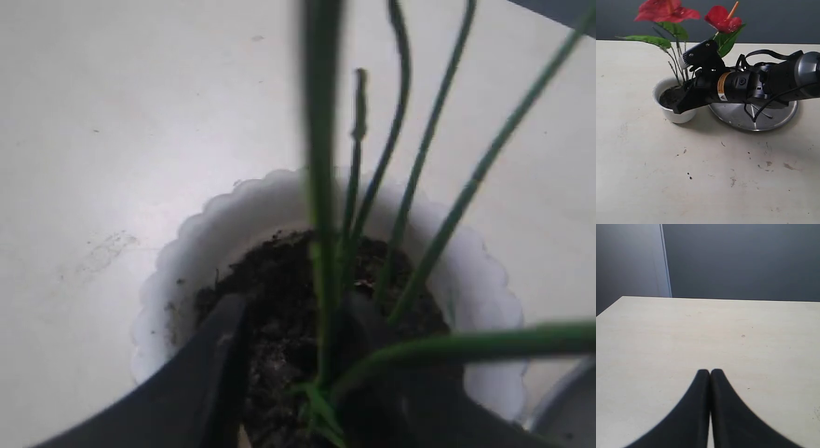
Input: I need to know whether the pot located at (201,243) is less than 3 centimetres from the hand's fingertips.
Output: No
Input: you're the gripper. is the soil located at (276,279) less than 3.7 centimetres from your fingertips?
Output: No
